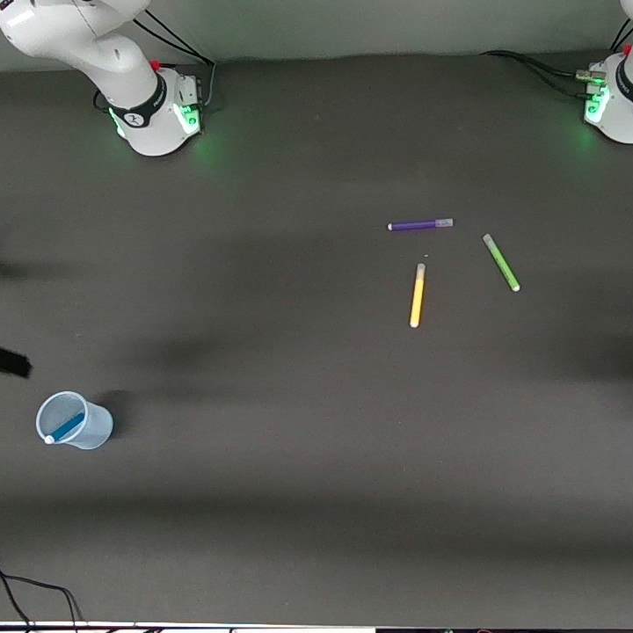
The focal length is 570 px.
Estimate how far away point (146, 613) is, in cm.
94.8
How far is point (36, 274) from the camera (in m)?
1.180
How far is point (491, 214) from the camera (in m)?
1.184
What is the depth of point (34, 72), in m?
1.368
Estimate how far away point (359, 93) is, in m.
1.293
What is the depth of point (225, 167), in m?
1.248
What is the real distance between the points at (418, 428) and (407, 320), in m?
0.208
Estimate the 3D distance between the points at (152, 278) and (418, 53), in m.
0.781
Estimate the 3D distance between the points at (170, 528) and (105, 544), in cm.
11.1
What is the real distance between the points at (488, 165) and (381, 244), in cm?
29.3
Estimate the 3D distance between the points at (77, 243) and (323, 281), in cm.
52.9
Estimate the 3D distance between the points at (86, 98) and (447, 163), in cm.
84.3
